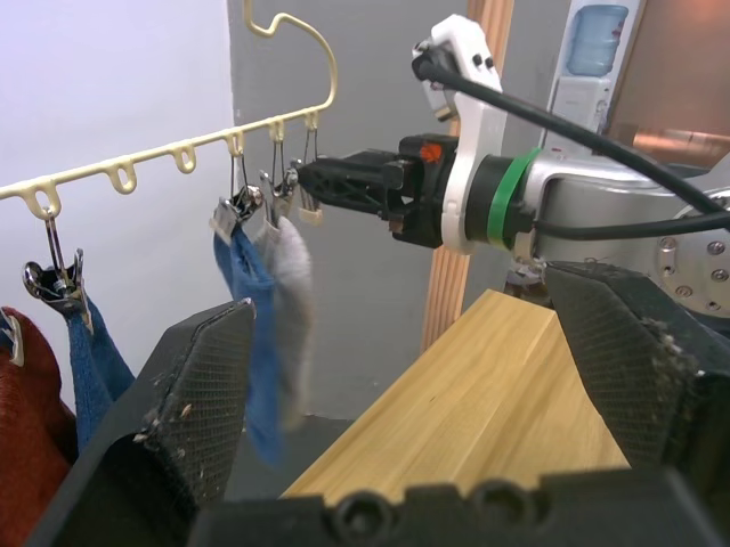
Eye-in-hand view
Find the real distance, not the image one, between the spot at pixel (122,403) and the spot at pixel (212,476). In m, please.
0.020 m
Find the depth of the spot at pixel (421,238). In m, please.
0.261 m
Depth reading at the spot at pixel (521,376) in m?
0.481 m
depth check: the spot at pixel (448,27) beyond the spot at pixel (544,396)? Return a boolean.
false
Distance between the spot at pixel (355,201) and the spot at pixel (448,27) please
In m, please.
0.099 m
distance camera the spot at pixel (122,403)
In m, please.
0.067 m
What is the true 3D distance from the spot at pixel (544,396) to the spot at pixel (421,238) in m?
0.282 m
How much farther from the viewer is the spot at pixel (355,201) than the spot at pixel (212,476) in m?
0.184 m
